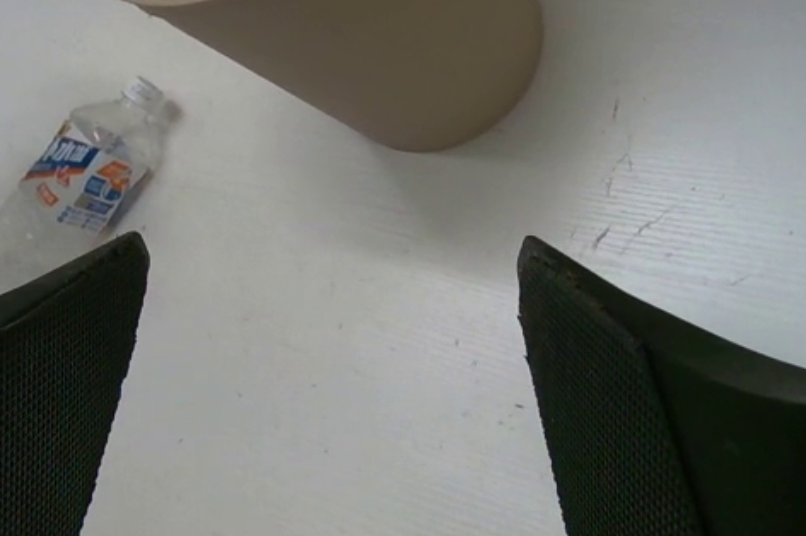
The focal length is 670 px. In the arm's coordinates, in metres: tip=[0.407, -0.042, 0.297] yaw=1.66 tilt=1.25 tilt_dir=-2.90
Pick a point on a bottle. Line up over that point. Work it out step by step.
Bottle: at (87, 178)
Going straight down, the gripper lands at: (552, 346)
Gap right in the image ~ -0.331 m
Gap up in the image ~ 0.130 m
Image right, in the arm's axes = (cos(yaw), sin(yaw)) = (cos(1.66), sin(1.66)) = (-0.089, 0.996)
Image up, in the arm's axes = (-sin(yaw), cos(yaw)) = (-0.996, -0.089)
Move = gap right * image right + gap up * image up = -0.331 * (-0.089, 0.996) + 0.130 * (-0.996, -0.089) = (-0.100, -0.341) m
Goal = tip + move = (0.407, -0.042) + (-0.100, -0.341) = (0.307, -0.383) m
Length of the move = sqrt((-0.100)**2 + (-0.341)**2) = 0.355 m
Lined up before the move (within 0.02 m)? 0.355 >= 0.02, so no
